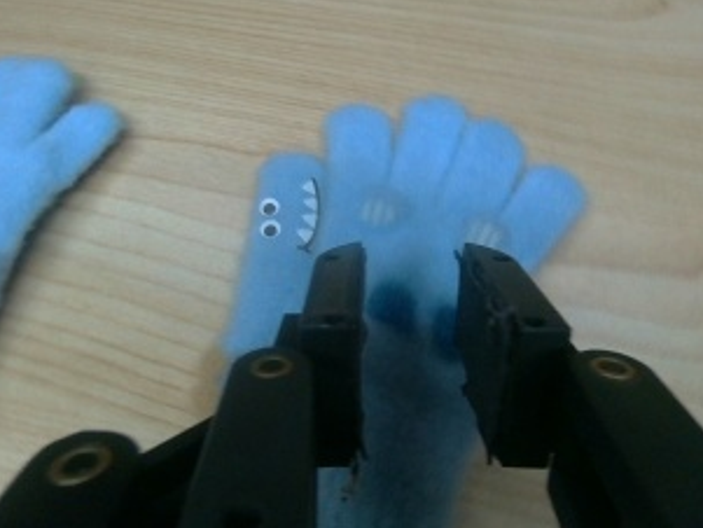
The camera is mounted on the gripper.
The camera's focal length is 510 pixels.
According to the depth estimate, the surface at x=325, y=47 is 175 millimeters from the camera.
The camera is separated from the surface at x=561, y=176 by 148 millimeters.
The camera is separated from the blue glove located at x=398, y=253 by 125 millimeters.
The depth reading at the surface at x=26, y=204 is 141 millimeters.
